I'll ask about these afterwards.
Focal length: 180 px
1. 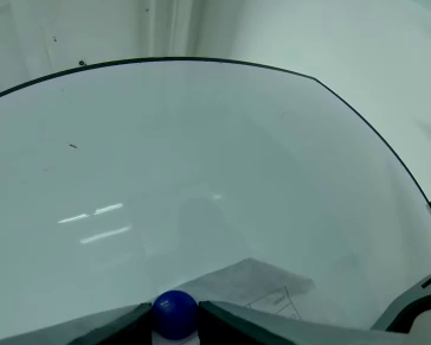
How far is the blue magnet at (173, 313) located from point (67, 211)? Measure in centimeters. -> 11.0
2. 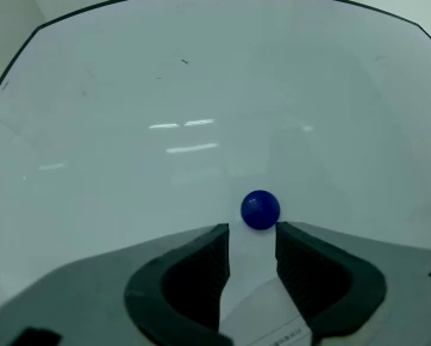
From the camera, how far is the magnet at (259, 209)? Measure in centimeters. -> 12.6
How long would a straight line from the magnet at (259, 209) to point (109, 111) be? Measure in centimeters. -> 17.5
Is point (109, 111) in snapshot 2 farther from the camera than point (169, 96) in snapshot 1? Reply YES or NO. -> NO
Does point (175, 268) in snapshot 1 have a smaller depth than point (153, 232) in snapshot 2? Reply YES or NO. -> YES
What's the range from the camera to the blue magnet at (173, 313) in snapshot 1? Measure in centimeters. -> 8.1
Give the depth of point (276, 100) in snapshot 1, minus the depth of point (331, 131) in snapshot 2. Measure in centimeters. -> 20.2
